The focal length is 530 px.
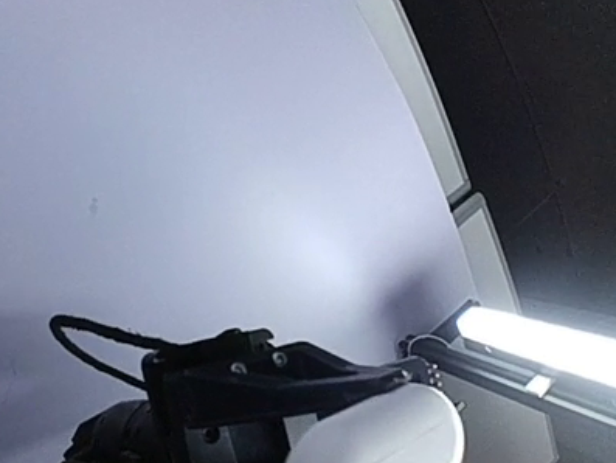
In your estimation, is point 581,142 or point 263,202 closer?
point 263,202

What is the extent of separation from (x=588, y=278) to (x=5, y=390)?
294.6cm

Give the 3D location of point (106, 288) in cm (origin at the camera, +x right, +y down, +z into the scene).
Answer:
(-28.4, 8.0, 71.2)

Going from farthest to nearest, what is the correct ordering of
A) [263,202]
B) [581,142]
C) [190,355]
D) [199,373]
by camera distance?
[581,142]
[263,202]
[190,355]
[199,373]

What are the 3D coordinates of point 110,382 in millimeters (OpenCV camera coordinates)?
(-285, 222, 720)

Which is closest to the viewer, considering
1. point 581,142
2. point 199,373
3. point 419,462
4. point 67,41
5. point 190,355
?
point 419,462

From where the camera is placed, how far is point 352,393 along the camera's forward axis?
161 millimetres

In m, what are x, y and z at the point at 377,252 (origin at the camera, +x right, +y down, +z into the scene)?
(0.121, 0.036, 0.922)

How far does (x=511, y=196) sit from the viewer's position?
3099 millimetres

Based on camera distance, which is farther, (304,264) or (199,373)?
(304,264)

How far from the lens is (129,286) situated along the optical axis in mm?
728

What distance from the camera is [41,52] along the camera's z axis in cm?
65.5

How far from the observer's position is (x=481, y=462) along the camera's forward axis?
137.6 cm

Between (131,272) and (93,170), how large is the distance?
156mm

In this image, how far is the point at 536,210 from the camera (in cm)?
295.9

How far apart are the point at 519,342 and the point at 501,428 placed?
2.662 feet

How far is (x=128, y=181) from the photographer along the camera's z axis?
72.1 cm

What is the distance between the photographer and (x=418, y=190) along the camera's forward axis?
960 millimetres

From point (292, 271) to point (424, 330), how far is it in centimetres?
30.8

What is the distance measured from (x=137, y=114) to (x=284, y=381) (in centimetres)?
63.2

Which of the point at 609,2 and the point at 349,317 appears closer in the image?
the point at 349,317

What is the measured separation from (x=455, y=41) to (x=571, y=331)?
8.799 ft

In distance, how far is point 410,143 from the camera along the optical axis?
946 millimetres
